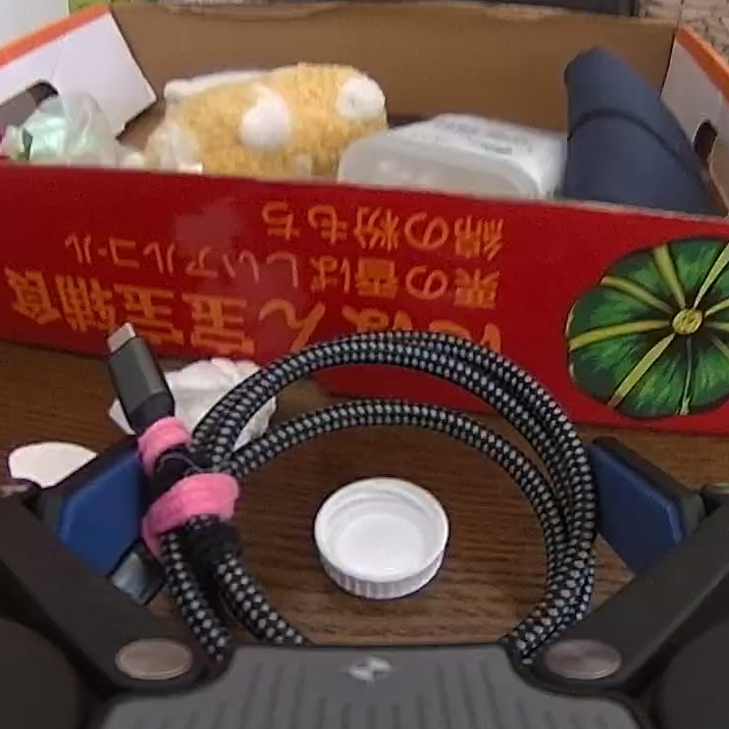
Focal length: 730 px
If you rotated this photo by 180 degrees, would the white bottle cap near (379, 531) be the lower of the two, compared with the yellow plush toy? no
To move the red cardboard box near (678, 323) farther from the frame's centre, would a left or right pan of the camera help? left
